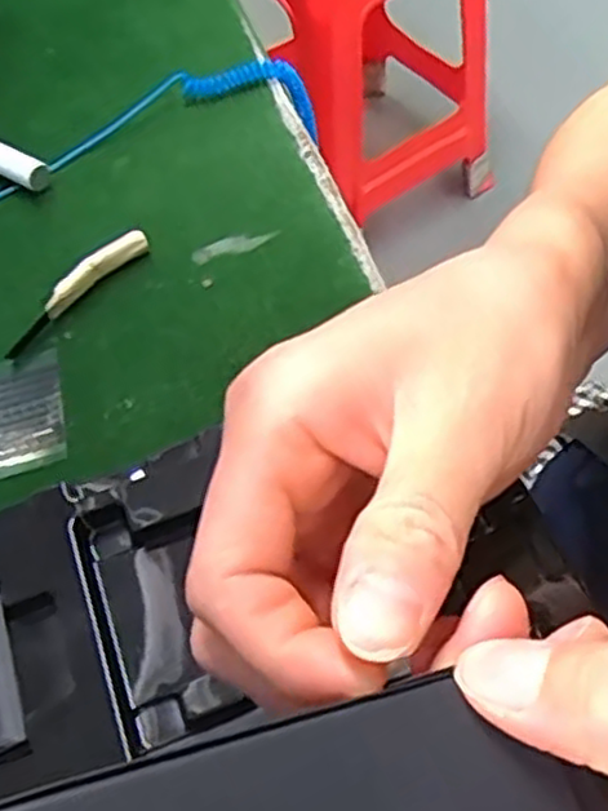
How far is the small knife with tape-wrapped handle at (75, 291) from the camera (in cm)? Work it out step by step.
Endpoints: (5, 356), (149, 242)
Actual size ≈ 8.6 cm
Apparent size = √((149 − 5)² + (356 − 242)²) = 184 px
Focal length ≈ 860 px
Depth = focal length × actual size ÷ apparent size = 860 × 8.6 ÷ 184 = 40.2 cm
